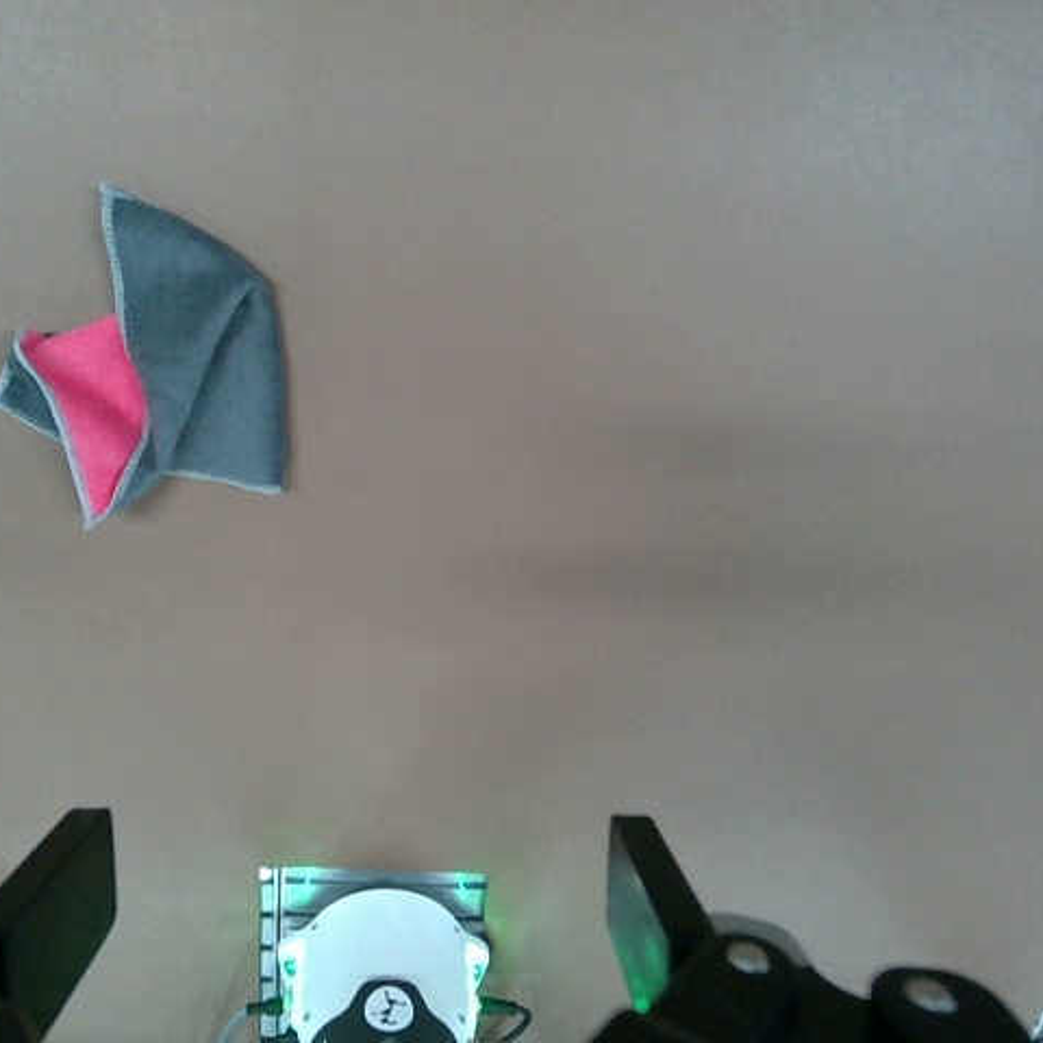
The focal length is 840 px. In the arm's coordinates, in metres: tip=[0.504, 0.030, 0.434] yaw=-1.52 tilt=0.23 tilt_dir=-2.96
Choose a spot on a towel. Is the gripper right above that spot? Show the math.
Towel: at (161, 390)
Where the gripper would land: (381, 397)
Offset right in the picture ~ -0.144 m
Offset up in the picture ~ 0.010 m
Picture right, in the arm's axes = (cos(yaw), sin(yaw)) = (cos(-1.52), sin(-1.52)) = (0.051, -0.999)
Picture up, in the arm's axes = (-sin(yaw), cos(yaw)) = (0.999, 0.051)
Move = offset right * picture right + offset up * picture up = -0.144 * (0.051, -0.999) + 0.010 * (0.999, 0.051) = (0.003, 0.144) m
New position = tip + move = (0.504, 0.030) + (0.003, 0.144) = (0.507, 0.174) m
Distance to move = sqrt(0.003**2 + 0.144**2) = 0.144 m
Lined up (within 0.02 m)? 0.144 >= 0.02, so no
